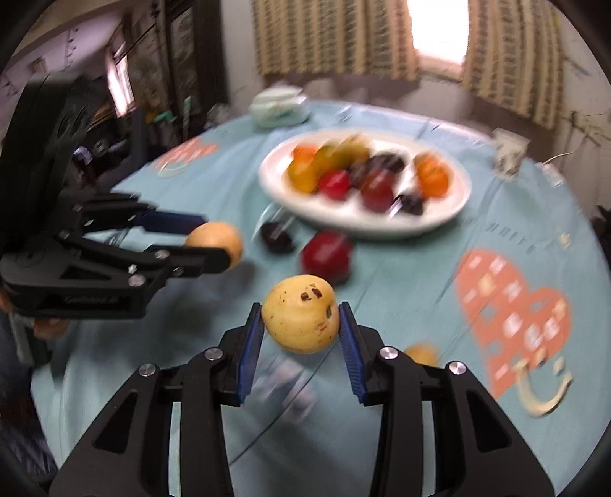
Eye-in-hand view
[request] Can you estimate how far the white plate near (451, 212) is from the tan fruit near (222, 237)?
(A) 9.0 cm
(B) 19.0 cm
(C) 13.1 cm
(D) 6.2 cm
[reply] B
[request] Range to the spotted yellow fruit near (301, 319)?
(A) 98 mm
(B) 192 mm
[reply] A
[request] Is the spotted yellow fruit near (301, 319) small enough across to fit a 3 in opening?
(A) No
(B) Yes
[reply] B
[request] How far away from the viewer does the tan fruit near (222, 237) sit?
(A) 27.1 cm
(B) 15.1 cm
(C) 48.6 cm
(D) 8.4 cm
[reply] B
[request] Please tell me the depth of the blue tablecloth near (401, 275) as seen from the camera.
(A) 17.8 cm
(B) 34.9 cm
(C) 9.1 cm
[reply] A
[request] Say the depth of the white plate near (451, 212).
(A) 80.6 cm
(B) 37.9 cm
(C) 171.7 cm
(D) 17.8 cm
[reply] D
